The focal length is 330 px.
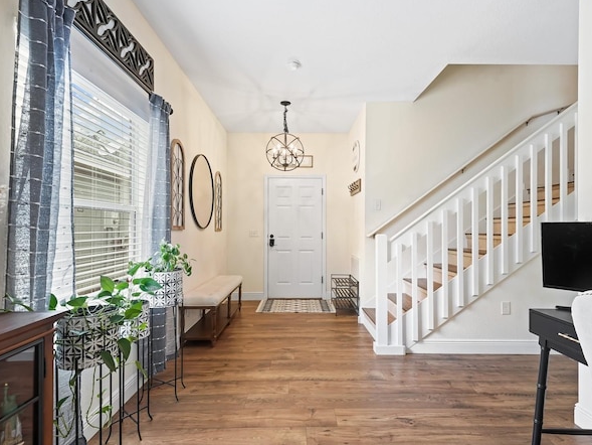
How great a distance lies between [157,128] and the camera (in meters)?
2.46

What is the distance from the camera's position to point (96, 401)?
75.1 inches

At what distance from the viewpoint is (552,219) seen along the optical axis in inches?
114

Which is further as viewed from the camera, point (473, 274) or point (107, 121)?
point (473, 274)

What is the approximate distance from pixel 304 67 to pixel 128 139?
1.64 m

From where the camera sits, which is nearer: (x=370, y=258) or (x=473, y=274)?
(x=473, y=274)

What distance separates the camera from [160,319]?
235 cm

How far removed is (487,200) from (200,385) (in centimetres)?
284

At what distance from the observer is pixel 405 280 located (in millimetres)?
3667

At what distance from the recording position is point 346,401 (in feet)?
7.20

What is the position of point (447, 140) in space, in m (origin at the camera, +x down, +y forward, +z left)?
(-0.95, 3.82, -1.76)

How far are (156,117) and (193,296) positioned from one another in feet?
5.29

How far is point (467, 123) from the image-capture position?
379 centimetres

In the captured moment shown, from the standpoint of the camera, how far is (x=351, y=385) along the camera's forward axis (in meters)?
2.41

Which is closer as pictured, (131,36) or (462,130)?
(131,36)

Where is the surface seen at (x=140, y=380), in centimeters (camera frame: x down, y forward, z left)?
(111, 238, 110)

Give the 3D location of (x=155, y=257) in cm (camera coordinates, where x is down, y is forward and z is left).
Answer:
(24, 238, 99)

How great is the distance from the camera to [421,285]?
3.34 m

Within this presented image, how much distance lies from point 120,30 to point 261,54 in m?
1.11

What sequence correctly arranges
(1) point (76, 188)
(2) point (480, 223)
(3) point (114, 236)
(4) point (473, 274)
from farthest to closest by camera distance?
(2) point (480, 223)
(4) point (473, 274)
(3) point (114, 236)
(1) point (76, 188)

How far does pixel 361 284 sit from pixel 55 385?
327cm

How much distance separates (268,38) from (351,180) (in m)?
2.65

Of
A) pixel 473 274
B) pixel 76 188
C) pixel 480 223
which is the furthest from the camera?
pixel 480 223
